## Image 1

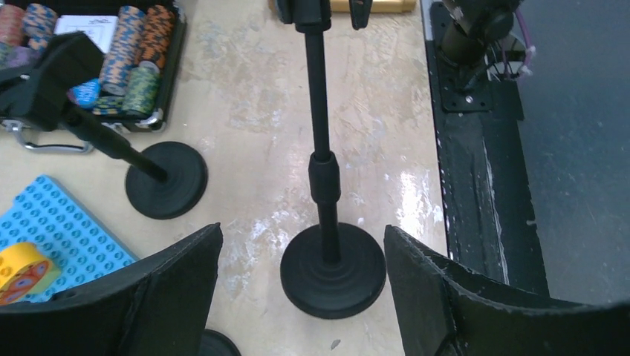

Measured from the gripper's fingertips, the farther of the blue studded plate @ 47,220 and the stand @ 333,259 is the blue studded plate.
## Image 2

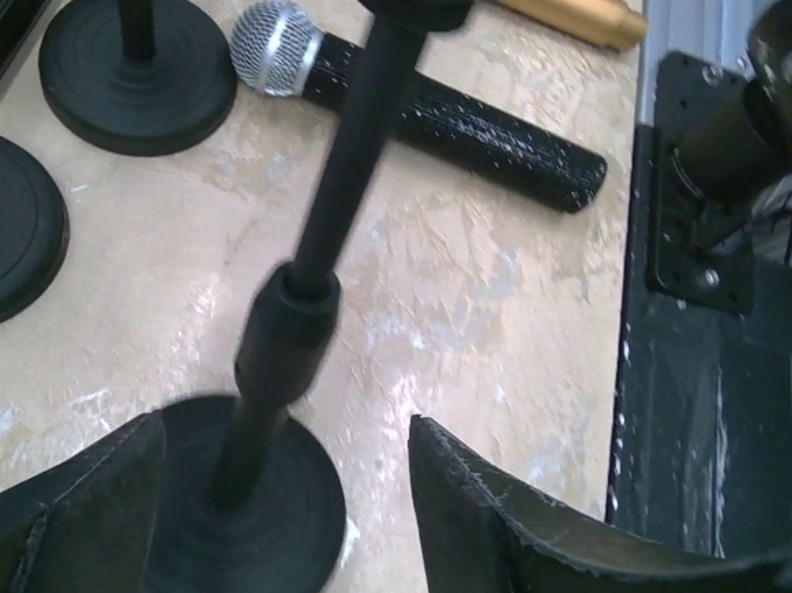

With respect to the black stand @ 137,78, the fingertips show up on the right side of the frame.
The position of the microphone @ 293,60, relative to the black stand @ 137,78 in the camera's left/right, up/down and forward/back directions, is 87 mm right, 9 mm up and 1 mm back.
